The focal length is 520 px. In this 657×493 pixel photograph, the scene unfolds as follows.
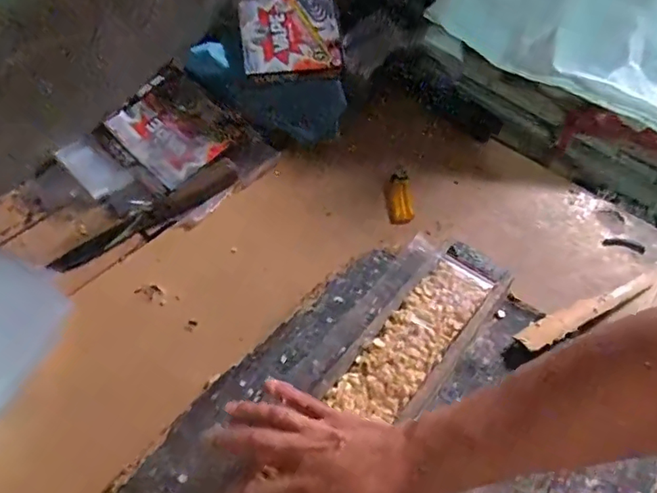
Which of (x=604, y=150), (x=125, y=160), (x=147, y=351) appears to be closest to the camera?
(x=147, y=351)

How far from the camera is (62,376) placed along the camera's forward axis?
505 mm

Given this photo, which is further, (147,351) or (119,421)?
(147,351)

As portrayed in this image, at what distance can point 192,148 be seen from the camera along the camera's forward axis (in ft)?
2.35

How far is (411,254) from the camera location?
608mm

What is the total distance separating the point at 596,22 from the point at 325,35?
1.558 feet

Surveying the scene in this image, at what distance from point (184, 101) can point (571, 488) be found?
0.66 meters

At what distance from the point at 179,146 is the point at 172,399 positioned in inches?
13.70

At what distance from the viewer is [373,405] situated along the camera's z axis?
481 millimetres

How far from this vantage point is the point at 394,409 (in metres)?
0.48

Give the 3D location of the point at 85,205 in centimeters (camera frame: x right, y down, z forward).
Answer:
(-30.4, -5.1, 65.3)

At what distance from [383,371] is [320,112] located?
0.40m

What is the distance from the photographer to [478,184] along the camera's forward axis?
2.448ft

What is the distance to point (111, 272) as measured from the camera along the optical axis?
613mm

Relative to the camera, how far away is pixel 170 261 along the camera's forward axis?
0.63 meters

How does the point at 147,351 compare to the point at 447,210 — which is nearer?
the point at 147,351

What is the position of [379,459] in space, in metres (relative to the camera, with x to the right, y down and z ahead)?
(0.036, 0.152, 0.372)

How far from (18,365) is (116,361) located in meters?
0.21

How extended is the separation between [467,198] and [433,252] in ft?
0.56

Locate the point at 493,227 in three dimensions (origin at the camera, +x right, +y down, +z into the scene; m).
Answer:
(0.222, -0.025, 0.705)

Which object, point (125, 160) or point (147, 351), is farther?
point (125, 160)

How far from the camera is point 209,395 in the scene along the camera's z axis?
0.51 meters

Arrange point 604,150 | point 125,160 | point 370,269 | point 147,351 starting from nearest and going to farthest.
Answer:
point 147,351 < point 370,269 < point 125,160 < point 604,150
